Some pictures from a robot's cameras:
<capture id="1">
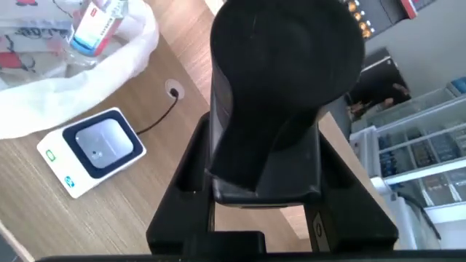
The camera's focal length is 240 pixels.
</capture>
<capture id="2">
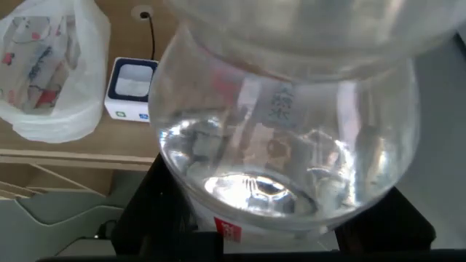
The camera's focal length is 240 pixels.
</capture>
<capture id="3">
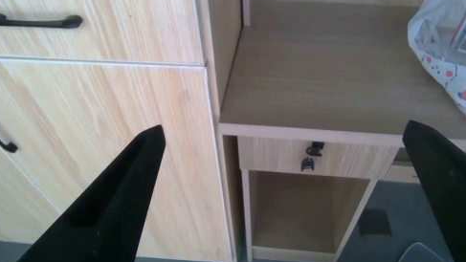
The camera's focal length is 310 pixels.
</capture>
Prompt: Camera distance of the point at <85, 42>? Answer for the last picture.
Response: Relative to the camera, the point at <85, 42> sits at a depth of 0.46 m.

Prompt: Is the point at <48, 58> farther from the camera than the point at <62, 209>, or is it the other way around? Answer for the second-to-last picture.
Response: Of the point at <48, 58> and the point at <62, 209>, the more remote from the camera is the point at <62, 209>.

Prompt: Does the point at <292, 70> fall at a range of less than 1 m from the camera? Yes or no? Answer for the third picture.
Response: Yes.

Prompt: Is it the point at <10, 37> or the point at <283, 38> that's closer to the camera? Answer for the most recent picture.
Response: Checking the point at <10, 37> against the point at <283, 38>, the one with less depth is the point at <10, 37>.

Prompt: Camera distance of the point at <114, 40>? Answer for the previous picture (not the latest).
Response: Measured from the camera, the point at <114, 40> is 0.59 m away.

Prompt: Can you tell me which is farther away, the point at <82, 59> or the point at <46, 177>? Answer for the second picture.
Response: Given the point at <82, 59> and the point at <46, 177>, the farther one from the lens is the point at <46, 177>.

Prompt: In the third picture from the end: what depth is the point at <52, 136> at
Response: The distance from the camera to the point at <52, 136> is 0.32 m.

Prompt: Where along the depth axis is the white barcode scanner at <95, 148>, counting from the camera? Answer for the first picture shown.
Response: Along the camera's viewing axis, the white barcode scanner at <95, 148> is 0.35 m out.

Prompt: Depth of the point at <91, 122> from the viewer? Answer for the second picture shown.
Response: The range from the camera to the point at <91, 122> is 0.44 m.

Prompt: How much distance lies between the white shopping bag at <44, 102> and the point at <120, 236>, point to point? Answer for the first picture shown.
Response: A straight line from the white shopping bag at <44, 102> to the point at <120, 236> would be 0.23 m long.

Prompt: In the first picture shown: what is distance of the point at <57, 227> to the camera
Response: From the lens, the point at <57, 227> is about 0.33 m away.

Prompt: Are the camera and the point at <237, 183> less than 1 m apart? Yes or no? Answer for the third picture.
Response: Yes.

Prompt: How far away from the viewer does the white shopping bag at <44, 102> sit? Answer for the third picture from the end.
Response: The distance from the camera to the white shopping bag at <44, 102> comes out to 0.31 m.

